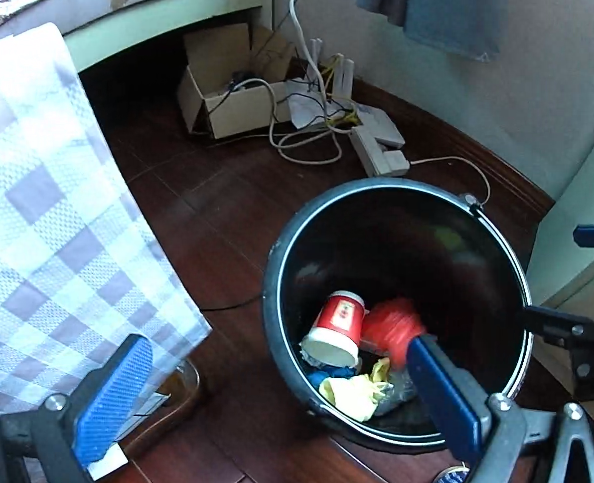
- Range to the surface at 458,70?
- Approximately 547 mm.
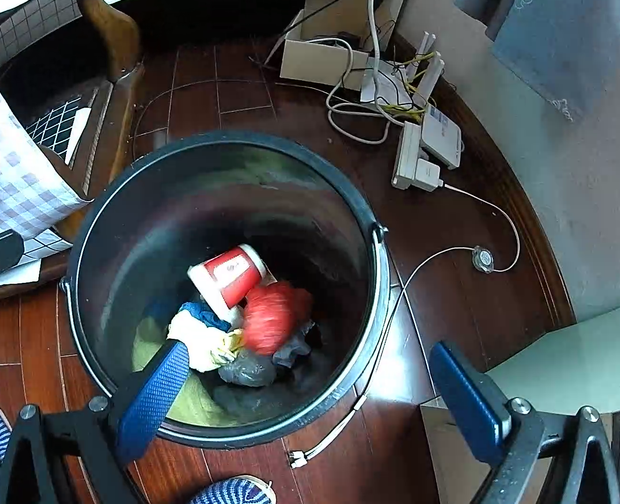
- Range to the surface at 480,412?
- Approximately 64 mm.
